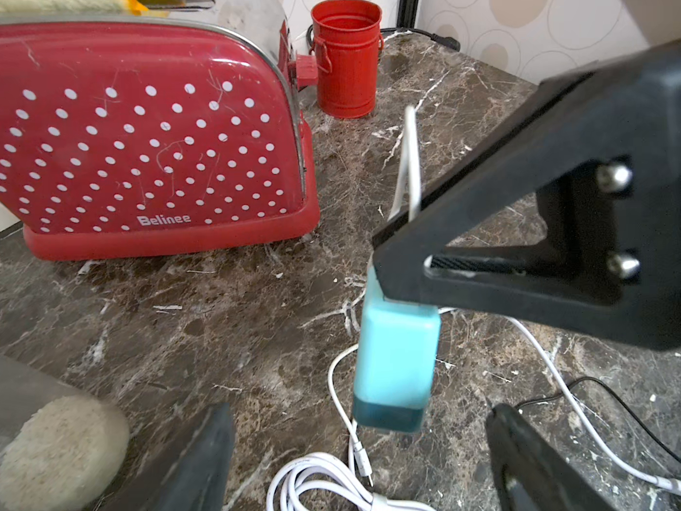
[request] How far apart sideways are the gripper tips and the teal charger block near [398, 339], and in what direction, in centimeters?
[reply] right by 1.3
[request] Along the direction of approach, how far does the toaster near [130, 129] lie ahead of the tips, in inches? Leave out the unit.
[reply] 6.8
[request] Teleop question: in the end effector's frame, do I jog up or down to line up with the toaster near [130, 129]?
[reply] up
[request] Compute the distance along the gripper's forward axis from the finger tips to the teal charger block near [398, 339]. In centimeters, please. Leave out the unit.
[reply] 1.8
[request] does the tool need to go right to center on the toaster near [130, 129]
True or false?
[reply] false
